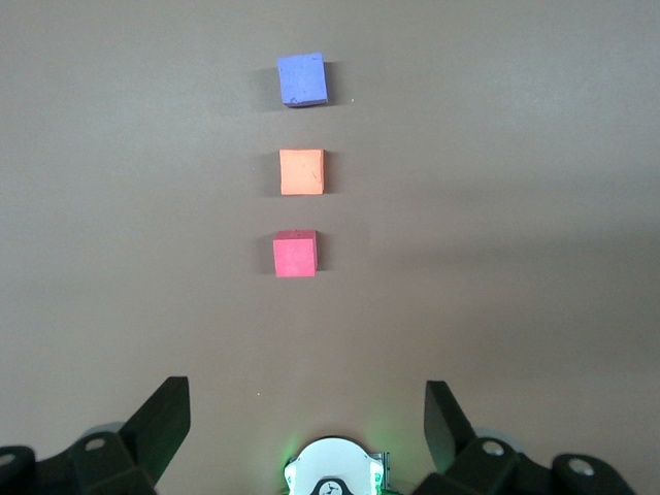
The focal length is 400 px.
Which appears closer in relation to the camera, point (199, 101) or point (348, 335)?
point (199, 101)

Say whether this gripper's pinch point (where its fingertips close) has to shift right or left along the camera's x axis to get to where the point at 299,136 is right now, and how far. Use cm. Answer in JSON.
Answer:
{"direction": "left", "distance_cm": 4.1}

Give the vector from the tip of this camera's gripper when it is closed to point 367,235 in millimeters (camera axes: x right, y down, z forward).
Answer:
(66, -89, 486)

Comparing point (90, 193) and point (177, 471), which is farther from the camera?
point (177, 471)

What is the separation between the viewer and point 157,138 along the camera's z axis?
616mm

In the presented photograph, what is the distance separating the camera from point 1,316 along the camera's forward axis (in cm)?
69.7

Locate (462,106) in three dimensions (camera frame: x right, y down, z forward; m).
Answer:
(0.194, -0.218, 0.597)

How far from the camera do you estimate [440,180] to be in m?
0.626

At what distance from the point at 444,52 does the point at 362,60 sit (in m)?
0.121

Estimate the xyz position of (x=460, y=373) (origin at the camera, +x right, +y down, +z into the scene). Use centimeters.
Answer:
(22.7, 21.8, 71.2)

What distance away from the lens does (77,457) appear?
10.2 cm

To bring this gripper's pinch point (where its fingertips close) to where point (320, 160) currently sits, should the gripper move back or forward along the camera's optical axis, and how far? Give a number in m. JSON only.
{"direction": "forward", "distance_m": 0.399}

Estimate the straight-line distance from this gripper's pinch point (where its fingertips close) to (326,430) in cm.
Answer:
64.3

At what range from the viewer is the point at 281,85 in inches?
21.18

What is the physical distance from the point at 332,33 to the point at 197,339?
543 mm

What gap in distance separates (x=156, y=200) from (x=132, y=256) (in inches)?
4.18

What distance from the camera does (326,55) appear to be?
0.583m

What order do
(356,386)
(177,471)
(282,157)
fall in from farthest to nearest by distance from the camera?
(177,471) → (356,386) → (282,157)

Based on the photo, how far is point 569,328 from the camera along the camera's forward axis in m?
0.686

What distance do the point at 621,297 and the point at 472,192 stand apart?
31.9 cm

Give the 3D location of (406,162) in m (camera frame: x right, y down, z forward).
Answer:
(0.114, -0.139, 0.620)

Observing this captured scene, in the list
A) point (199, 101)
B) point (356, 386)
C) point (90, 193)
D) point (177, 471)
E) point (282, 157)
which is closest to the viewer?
point (282, 157)

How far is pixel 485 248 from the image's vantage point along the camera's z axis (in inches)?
25.66

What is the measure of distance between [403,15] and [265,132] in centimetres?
26.0

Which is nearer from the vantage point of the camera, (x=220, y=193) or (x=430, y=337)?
(x=220, y=193)

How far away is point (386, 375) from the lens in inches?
28.15

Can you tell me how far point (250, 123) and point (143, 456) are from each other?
0.560m
